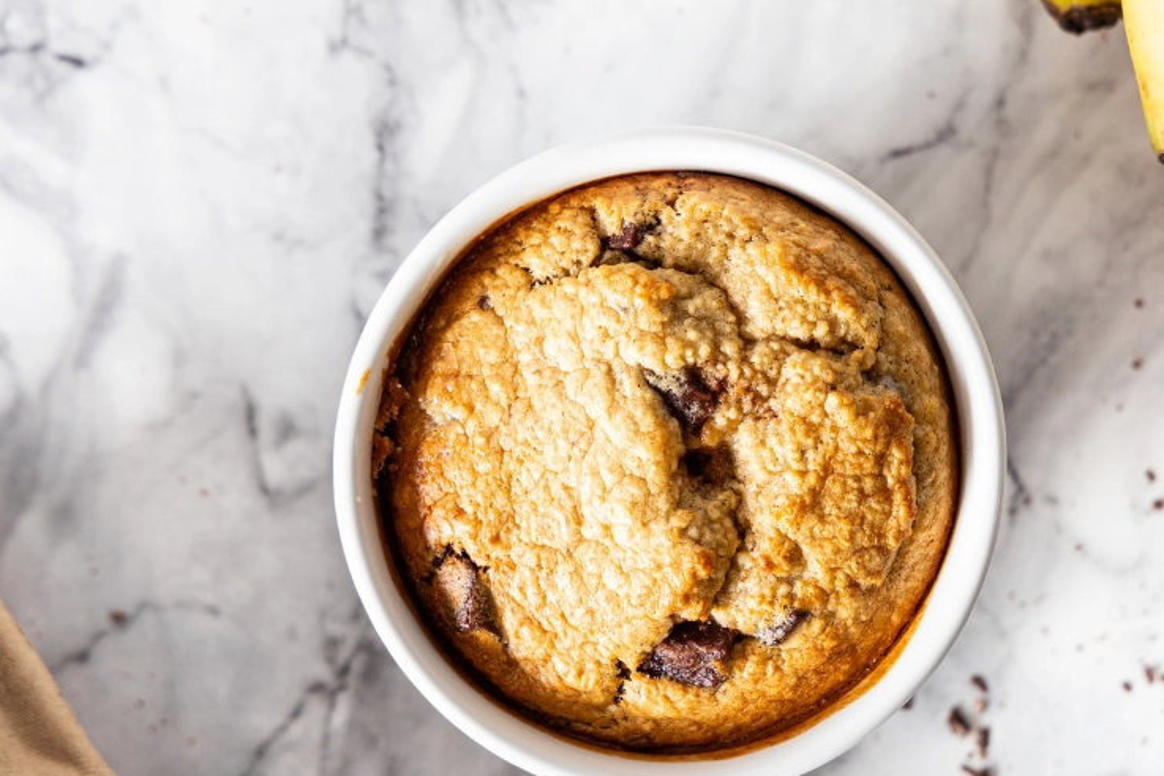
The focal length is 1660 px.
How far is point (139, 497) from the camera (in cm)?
29.5
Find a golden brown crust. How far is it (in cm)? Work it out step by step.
Pixel: (665, 459)
Edge pixels: (604, 180), (735, 743)
Apparent size = √((735 − 604)² + (743 − 180)²) = 578 px
Actual size ≈ 8.5 cm
Depth = focal length × actual size / apparent size = 1660 × 8.5 / 578 = 24.4 cm
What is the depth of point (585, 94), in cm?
29.3
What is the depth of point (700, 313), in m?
0.240
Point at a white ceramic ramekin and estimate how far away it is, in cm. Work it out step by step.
Pixel: (940, 593)
Edge pixels: (503, 753), (850, 179)
Apparent size = √((850 − 503)² + (753 − 179)²) = 671 px
Actual size ≈ 10.1 cm
Depth = focal length × actual size / apparent size = 1660 × 10.1 / 671 = 25.0 cm
